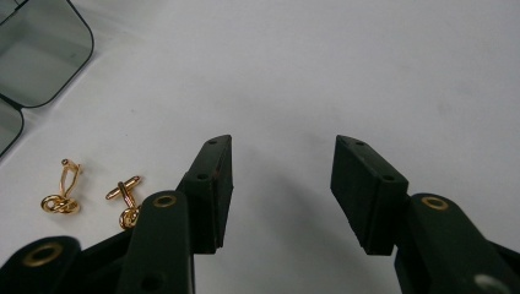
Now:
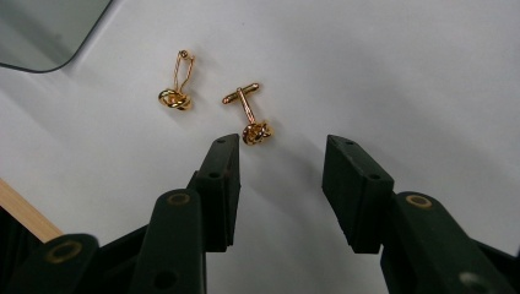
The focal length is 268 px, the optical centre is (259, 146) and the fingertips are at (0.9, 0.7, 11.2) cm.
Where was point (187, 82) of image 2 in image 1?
[73, 188]
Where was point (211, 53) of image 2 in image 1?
[99, 161]
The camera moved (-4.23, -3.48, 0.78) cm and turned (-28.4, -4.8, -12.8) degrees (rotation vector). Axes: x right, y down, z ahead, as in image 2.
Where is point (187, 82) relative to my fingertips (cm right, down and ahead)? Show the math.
Same point in image 1: (73, 188)
Lens distortion: small
With the camera's turn undone = (73, 188) rotated by (28.4, 4.8, 12.8) degrees = (101, 11)
Shift in x = 101 - 187 = -86 px
Pixels from centre = 101 - 259 = -158 px
Depth = (focal length × move right - pixels from centre × move ahead) / shift = (268 × (-4.23) - (-158) × 0.78) / (-86) = (-1133.64 - (-123.24)) / (-86) = -1010.4 / (-86) = 11.7 cm
Right of the camera = (x - centre x) × depth / focal length = (187 - 259) × 11.7 / 268 = -3.1 cm
Down from the camera = (y - centre y) × depth / focal length = (82 - 146) × 11.7 / 268 = -2.8 cm
Offset = (right, down, depth) - fingertips = (-3.1, -2.8, 11.7) - (0.9, 0.7, 11.2) = (-4.0, -3.5, 0.5) cm
Between the fingers? no
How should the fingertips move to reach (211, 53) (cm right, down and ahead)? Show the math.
Same point in image 1: (99, 161)
Lens distortion: small
With the camera's turn undone = (99, 161) rotated by (28.4, 4.8, 12.8) degrees = (126, -15)
Shift in x = 126 - 211 = -85 px
Pixels from centre = 126 - 259 = -133 px
Depth = (focal length × move right - pixels from centre × move ahead) / shift = (268 × (-4.23) - (-133) × 0.78) / (-85) = (-1133.64 - (-103.74)) / (-85) = -1029.9 / (-85) = 12.1 cm
Right of the camera = (x - centre x) × depth / focal length = (211 - 259) × 12.1 / 268 = -2.2 cm
Down from the camera = (y - centre y) × depth / focal length = (53 - 146) × 12.1 / 268 = -4.2 cm
Offset = (right, down, depth) - fingertips = (-2.2, -4.2, 12.1) - (0.9, 0.7, 11.2) = (-3.1, -4.9, 0.9) cm
Between the fingers? no
